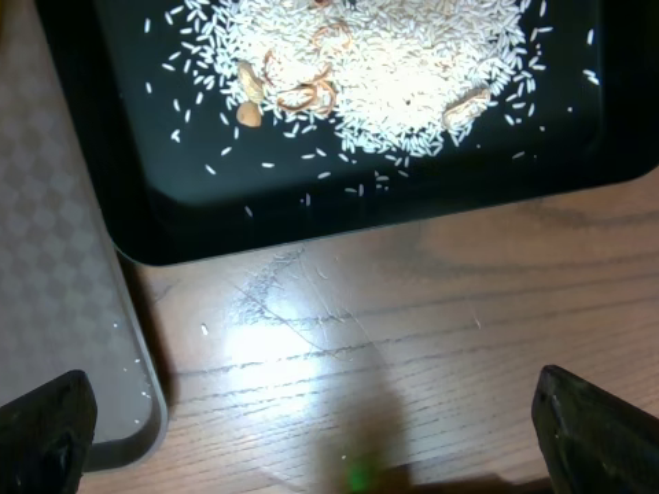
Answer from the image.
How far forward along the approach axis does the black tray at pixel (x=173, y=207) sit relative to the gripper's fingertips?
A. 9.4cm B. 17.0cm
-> B
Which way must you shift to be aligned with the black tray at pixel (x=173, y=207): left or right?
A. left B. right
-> A
